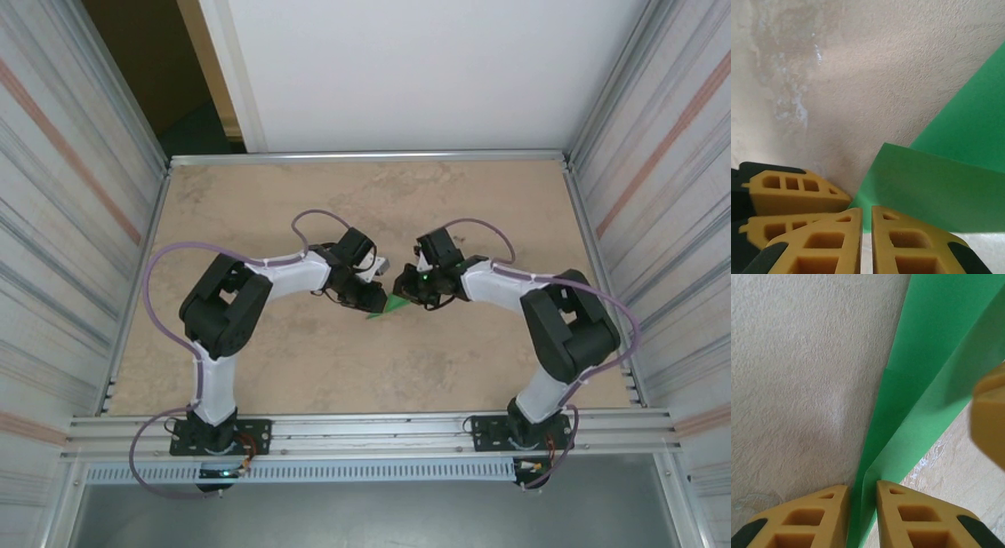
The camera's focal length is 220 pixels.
distance from camera to the spot at (846, 463) (cm)? Answer: 9.0
distance from camera to the spot at (923, 516) (cm)? Answer: 7.3
distance from camera to the spot at (764, 332) (cm)? Answer: 6.6
distance from camera to the green paper @ (928, 377) (cm)? Answer: 9.3
distance from camera to the spot at (920, 391) (cm)? Answer: 9.4
